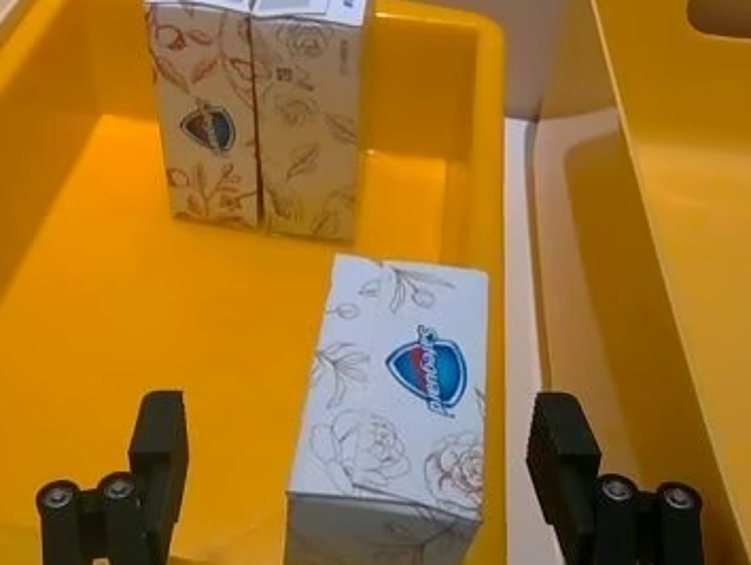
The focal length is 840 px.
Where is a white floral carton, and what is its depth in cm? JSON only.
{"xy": [387, 474], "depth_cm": 15.1}
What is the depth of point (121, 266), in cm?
31.9
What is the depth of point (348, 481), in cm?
15.0
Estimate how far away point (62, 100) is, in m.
0.332
